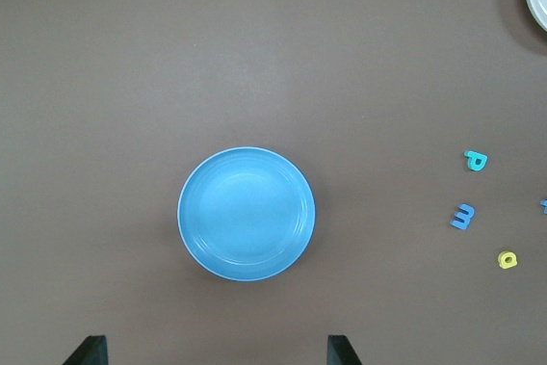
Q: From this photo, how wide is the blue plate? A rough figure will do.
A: 8 in
